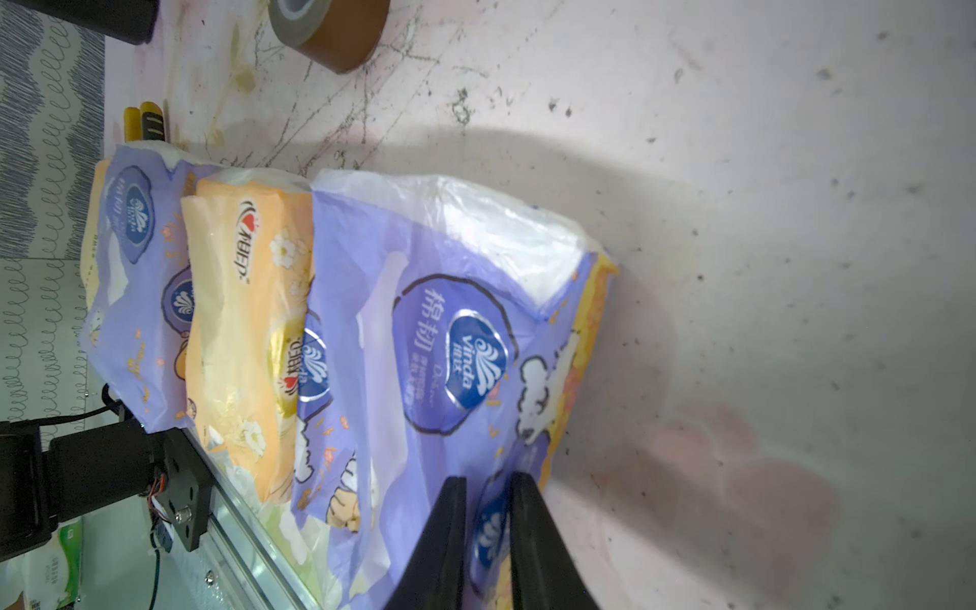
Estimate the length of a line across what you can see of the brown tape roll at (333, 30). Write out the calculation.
Actual size ≈ 4.6 cm
Edge pixels: (277, 36), (379, 36)
Apparent size = 379 − 277 = 102 px
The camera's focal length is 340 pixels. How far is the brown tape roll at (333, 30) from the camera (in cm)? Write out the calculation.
Distance = focal length × actual size / apparent size = 340 × 4.6 / 102 = 15.3 cm
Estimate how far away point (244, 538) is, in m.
0.251
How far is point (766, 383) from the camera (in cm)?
8.9
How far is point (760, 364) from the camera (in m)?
0.090
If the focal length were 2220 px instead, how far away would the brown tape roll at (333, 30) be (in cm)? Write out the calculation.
Distance = focal length × actual size / apparent size = 2220 × 4.6 / 102 = 100.1 cm
